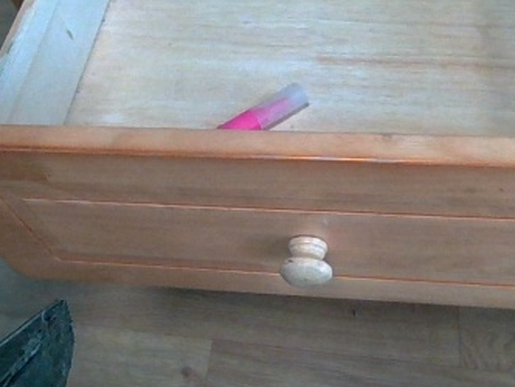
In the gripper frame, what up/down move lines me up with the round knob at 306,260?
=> Down by 10.9 centimetres.
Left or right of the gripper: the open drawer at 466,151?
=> Right.
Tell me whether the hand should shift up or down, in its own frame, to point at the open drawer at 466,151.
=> Down.
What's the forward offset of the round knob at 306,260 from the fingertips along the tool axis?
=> 15.5 centimetres.
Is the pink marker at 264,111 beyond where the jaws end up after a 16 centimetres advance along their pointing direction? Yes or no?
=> Yes.
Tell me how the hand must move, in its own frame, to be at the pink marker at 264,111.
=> Left by 0.9 centimetres, down by 8.4 centimetres, forward by 26.9 centimetres.
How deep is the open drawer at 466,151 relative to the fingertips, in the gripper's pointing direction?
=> 12.6 centimetres.
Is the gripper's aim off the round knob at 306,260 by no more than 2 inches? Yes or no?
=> No.
